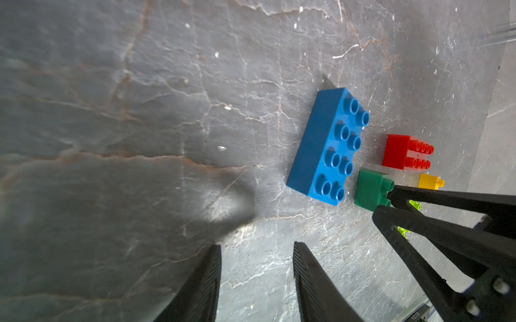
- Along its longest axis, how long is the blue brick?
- 0.063 meters
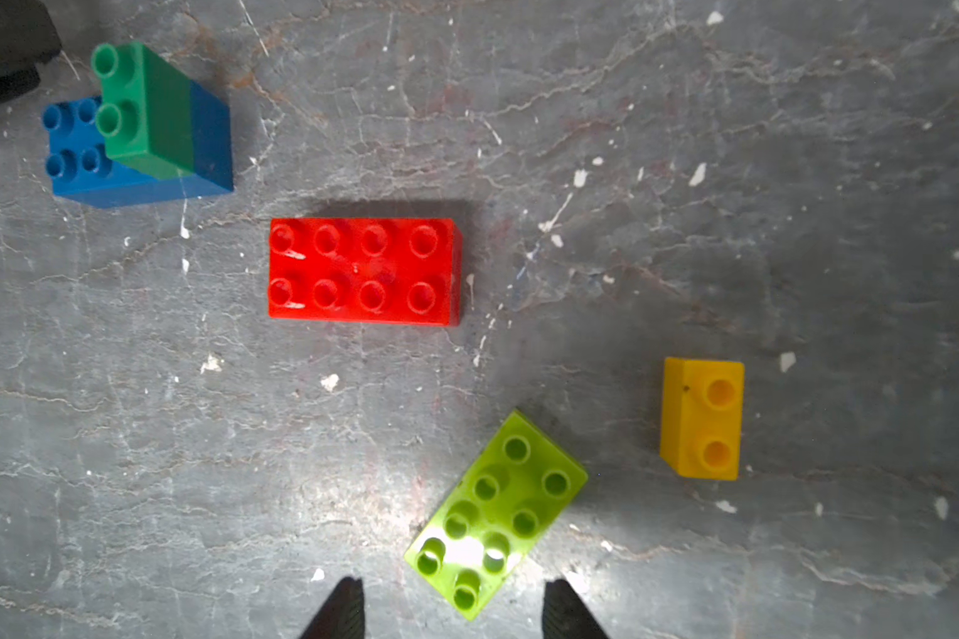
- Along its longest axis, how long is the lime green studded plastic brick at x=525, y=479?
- 0.061 meters
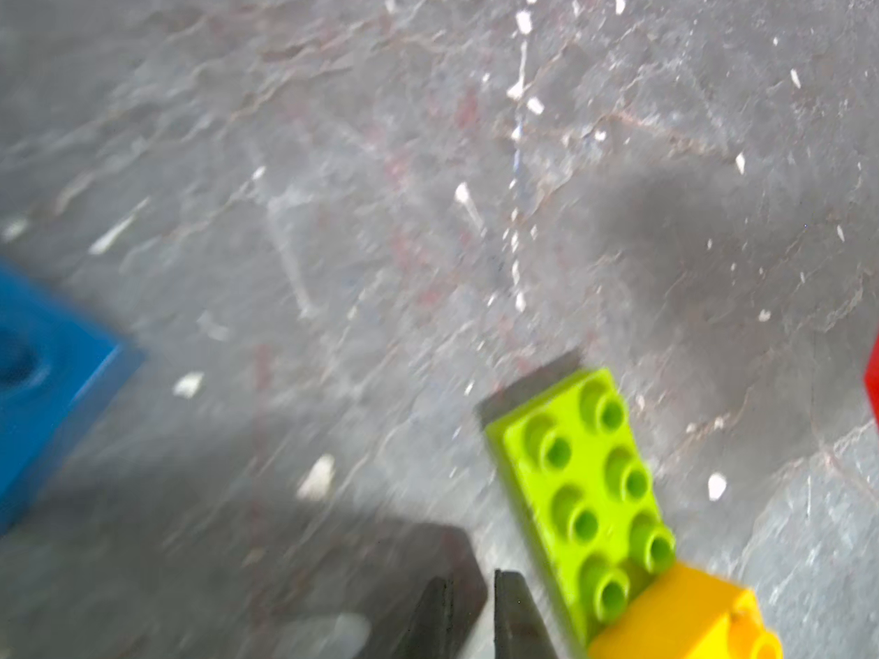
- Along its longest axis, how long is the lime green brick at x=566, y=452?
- 0.047 meters
